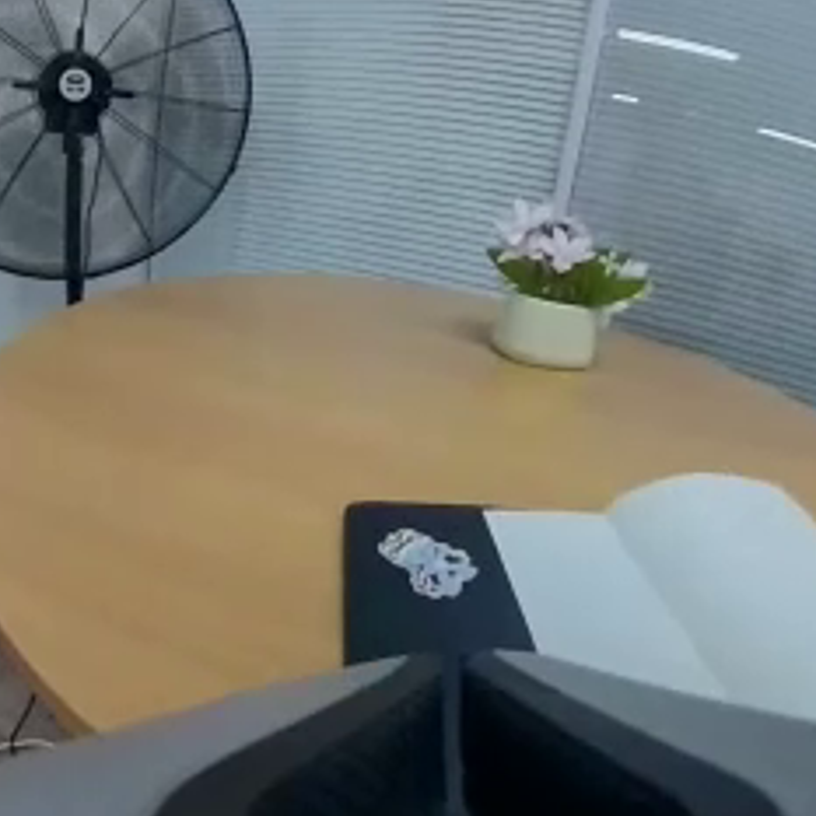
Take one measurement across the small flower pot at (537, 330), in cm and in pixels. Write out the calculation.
Physical size ≈ 12.9 cm
Edge pixels: (494, 324), (597, 342)
Size in the image = √((597 − 494)² + (342 − 324)²) = 105 px
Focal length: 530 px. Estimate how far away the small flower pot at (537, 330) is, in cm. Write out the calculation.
Depth = focal length × physical size ÷ size in the image = 530 × 12.9 ÷ 105 = 65.1 cm
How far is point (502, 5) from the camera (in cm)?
94.5
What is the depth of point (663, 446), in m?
0.451
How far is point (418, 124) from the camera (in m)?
1.065
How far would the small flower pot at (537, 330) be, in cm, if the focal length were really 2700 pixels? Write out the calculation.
Depth = focal length × physical size ÷ size in the image = 2700 × 12.9 ÷ 105 = 331.7 cm
